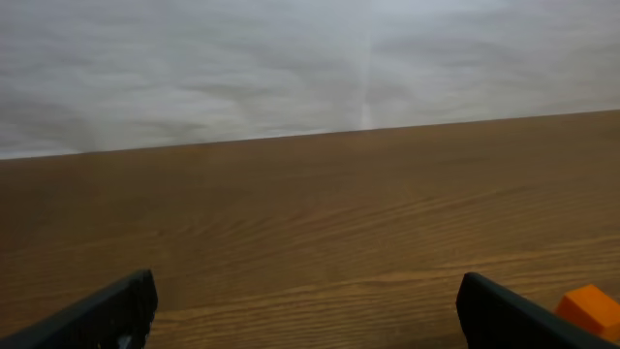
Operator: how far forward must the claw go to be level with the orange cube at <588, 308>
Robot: Roughly 0.086 m.
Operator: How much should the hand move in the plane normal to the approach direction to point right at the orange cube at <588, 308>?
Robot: Shift 0.194 m right and 0.103 m down.
